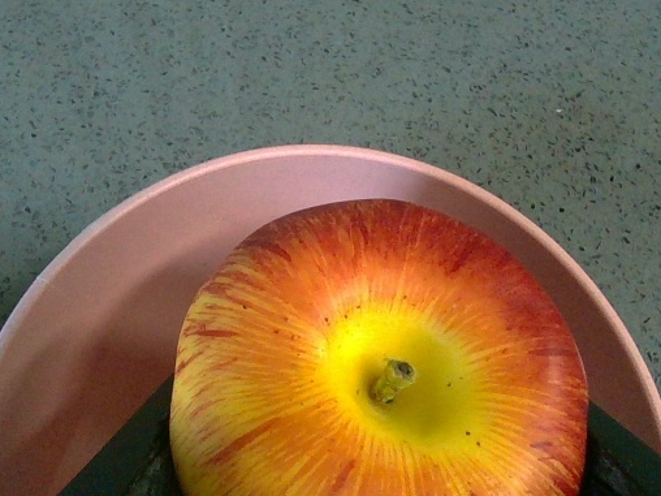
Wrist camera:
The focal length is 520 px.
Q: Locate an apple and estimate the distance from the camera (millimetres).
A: (377,389), 74 mm
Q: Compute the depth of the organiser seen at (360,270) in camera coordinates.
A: Organiser not found
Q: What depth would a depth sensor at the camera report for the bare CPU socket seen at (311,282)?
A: Bare CPU socket not found
